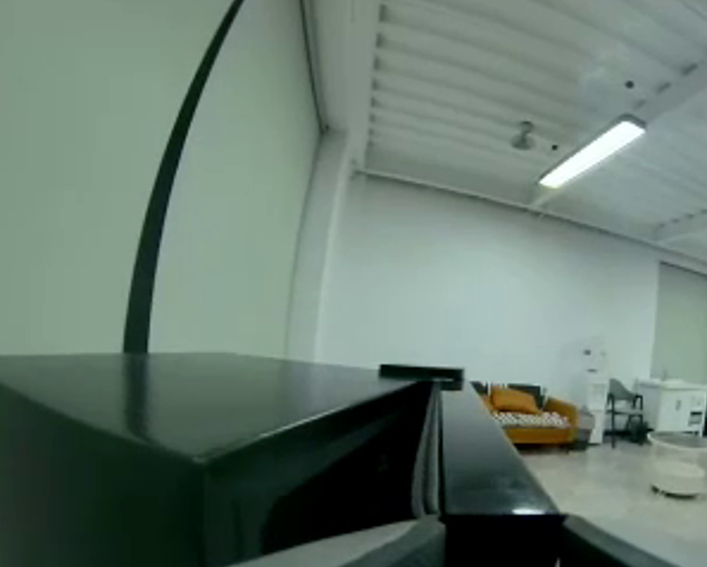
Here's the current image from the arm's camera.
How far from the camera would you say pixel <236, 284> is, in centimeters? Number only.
168.7
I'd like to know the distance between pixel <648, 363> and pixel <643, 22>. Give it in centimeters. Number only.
431.2
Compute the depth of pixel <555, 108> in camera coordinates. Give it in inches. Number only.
93.9
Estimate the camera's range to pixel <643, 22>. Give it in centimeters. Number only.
136.7
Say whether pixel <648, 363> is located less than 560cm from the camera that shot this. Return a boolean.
true
